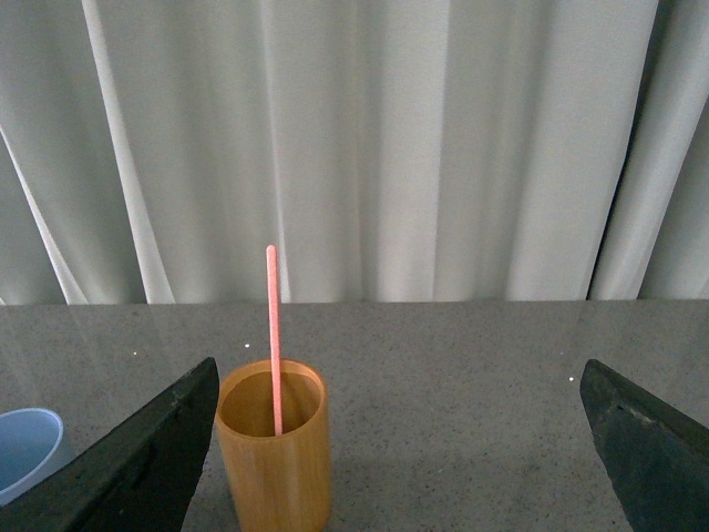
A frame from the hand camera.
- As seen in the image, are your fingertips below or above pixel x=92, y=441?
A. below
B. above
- B. above
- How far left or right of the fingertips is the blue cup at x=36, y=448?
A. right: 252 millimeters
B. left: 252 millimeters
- B. left: 252 millimeters
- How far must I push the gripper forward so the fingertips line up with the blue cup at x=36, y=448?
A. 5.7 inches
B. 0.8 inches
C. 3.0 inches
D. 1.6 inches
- A. 5.7 inches
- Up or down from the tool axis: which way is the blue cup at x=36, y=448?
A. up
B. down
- B. down
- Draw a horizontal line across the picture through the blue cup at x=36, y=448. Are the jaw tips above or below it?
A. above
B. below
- A. above
